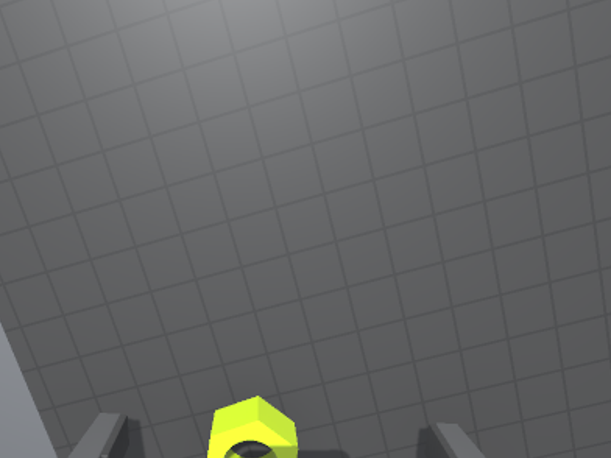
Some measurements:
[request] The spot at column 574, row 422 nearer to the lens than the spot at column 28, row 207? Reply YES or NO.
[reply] NO
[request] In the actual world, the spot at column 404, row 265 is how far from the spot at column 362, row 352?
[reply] around 3.0 centimeters
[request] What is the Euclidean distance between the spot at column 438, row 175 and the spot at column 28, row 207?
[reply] around 11.8 centimeters
